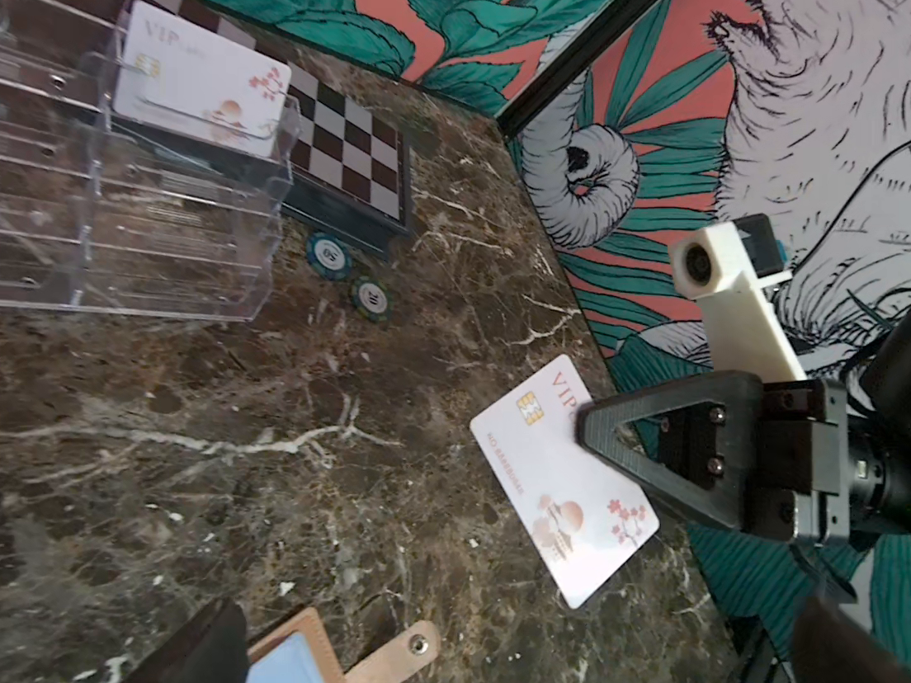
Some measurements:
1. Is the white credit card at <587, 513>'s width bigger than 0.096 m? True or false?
False
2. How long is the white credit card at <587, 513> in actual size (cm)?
8.5 cm
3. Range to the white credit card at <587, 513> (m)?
0.238 m
